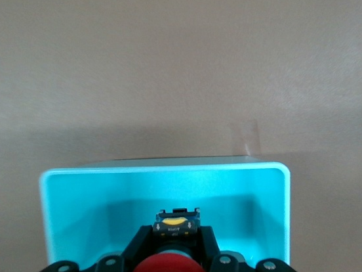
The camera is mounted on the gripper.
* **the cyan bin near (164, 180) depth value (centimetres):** 21.5
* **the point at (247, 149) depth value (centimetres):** 20.7
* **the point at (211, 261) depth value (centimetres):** 10.6
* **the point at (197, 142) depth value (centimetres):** 21.1
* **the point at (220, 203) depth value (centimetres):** 21.2
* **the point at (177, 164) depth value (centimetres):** 15.6
